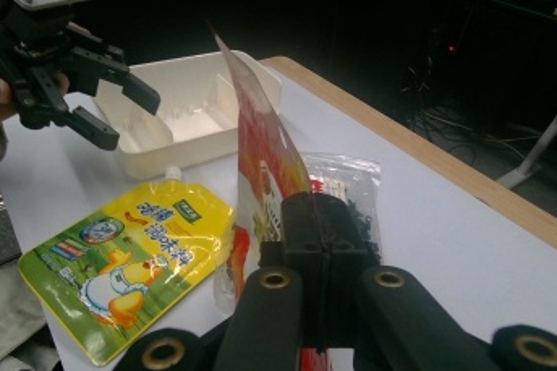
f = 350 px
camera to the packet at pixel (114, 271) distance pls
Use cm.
33.1 cm
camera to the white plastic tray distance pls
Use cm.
47.0 cm
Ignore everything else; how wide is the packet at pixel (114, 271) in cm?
20.0 cm
